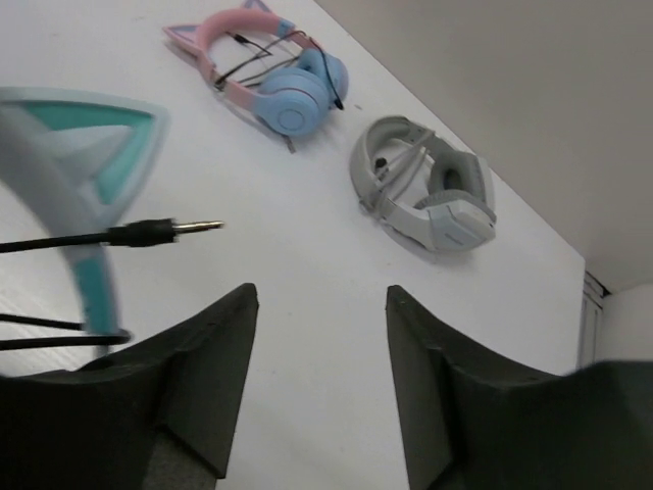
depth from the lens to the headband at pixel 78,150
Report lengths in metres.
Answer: 0.122 m.
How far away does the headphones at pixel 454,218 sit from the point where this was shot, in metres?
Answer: 0.494 m.
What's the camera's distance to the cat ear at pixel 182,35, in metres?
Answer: 0.485 m.
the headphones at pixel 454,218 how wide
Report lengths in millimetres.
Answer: 214 mm.
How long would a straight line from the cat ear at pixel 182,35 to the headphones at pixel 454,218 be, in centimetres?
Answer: 40.3 cm.
